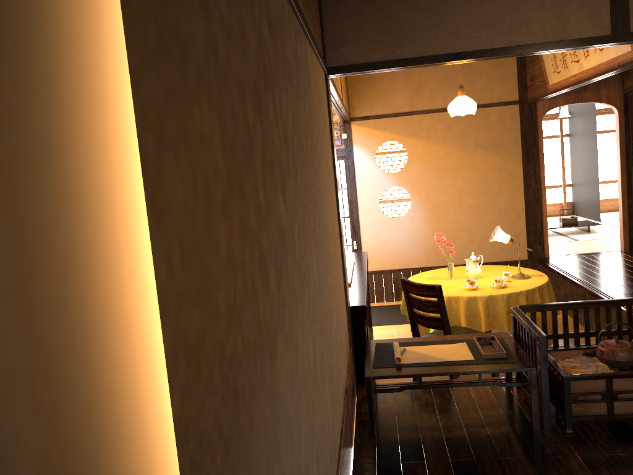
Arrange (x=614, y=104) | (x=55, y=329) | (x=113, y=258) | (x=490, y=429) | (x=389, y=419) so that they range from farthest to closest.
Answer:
(x=614, y=104), (x=389, y=419), (x=490, y=429), (x=113, y=258), (x=55, y=329)

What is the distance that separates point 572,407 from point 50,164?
2926 mm

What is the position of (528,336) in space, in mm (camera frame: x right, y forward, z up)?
(1181, 3047, -640)

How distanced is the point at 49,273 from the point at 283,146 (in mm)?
1010

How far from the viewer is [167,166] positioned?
0.61 m

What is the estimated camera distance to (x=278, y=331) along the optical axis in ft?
3.82

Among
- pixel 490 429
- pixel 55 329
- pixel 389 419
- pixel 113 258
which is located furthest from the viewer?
pixel 389 419

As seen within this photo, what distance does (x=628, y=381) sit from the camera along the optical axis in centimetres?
273

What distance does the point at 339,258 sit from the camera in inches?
124

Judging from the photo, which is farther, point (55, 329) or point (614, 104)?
point (614, 104)

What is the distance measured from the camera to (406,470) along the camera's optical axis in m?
2.58

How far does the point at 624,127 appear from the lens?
687 centimetres

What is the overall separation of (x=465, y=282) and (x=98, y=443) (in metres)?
4.89

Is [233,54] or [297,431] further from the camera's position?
[297,431]

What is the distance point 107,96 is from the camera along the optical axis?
618 millimetres

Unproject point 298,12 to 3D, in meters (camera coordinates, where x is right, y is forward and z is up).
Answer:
(-0.06, 1.97, 0.75)

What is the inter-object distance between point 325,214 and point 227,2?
1.61 m

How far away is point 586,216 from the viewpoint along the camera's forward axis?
34.1ft

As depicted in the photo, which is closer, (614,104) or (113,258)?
(113,258)

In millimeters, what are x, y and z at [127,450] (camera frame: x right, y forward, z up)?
(-204, 591, -247)

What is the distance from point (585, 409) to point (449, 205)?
4575 mm

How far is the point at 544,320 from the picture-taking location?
3.33 m

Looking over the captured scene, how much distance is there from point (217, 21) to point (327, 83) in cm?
245
